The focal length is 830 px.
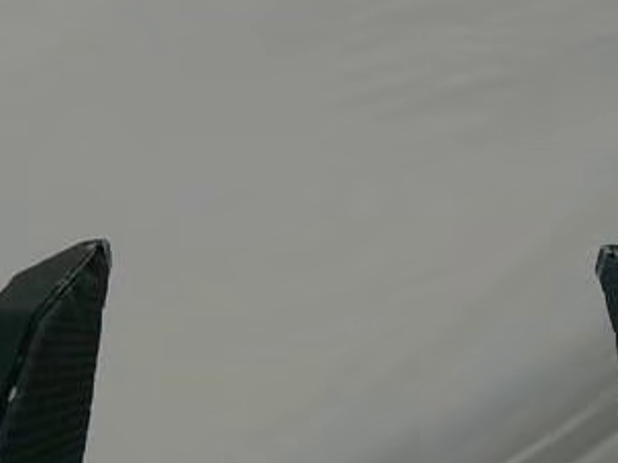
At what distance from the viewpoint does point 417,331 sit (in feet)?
1.157

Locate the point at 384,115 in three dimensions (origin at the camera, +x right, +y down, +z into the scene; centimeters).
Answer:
(4.2, -6.5, 46.0)

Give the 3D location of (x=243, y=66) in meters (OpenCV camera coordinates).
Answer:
(-0.041, -0.104, 0.512)

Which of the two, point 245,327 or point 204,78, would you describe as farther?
point 204,78

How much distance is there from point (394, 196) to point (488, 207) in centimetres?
4.5

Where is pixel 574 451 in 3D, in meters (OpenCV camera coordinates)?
(0.103, 0.085, 0.332)

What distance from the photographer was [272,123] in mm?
467

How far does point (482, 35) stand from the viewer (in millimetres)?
508

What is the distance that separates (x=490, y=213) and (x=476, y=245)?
0.023 meters

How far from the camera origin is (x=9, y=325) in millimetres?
84

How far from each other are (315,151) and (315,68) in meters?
0.083

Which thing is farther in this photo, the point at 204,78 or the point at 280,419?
the point at 204,78

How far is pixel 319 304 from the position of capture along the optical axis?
36.5 cm

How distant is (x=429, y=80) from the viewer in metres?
0.480

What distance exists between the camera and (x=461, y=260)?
14.78 inches

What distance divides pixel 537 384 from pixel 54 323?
280mm

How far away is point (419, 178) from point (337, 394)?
130mm

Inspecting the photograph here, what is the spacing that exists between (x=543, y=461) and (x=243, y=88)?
272mm

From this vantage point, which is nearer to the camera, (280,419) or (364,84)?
(280,419)

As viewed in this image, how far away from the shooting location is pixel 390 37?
518mm

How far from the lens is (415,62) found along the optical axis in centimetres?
49.6
